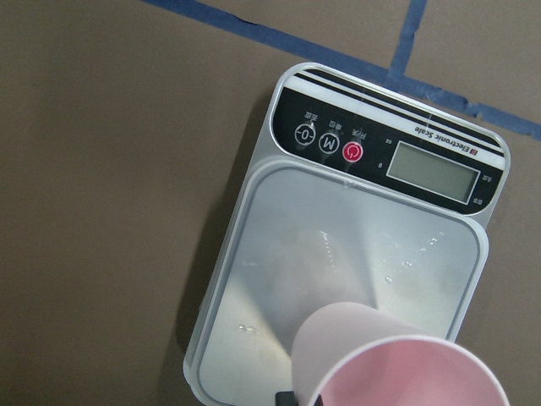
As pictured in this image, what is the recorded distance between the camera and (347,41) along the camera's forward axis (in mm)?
232

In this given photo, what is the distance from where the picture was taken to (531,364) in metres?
0.279

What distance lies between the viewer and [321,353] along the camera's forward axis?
0.582 ft

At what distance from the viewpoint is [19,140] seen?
0.223 meters

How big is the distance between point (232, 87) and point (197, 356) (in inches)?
6.10

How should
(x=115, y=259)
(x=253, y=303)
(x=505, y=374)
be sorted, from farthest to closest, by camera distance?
(x=505, y=374) > (x=115, y=259) > (x=253, y=303)

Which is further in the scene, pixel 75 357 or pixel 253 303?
pixel 75 357

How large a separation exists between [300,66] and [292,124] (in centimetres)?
3.2

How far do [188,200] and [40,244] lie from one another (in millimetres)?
91

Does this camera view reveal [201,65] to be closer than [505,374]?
Yes

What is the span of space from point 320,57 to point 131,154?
12.5cm

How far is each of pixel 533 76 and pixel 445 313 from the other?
15.9 centimetres

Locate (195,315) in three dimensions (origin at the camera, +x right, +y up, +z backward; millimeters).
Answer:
(-48, -70, -249)

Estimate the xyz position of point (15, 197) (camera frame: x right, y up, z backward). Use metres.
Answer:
(-0.148, 0.005, -0.228)

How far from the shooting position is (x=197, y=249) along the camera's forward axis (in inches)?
9.55

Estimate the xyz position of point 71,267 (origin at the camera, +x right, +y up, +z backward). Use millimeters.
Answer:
(-120, -38, -237)

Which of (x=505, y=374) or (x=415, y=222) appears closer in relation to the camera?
(x=415, y=222)

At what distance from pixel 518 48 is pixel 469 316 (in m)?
0.177

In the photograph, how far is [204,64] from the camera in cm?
22.6

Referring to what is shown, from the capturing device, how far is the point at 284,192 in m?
0.211

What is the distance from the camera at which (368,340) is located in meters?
0.175

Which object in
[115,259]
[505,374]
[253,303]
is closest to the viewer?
[253,303]

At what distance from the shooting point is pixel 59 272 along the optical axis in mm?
237
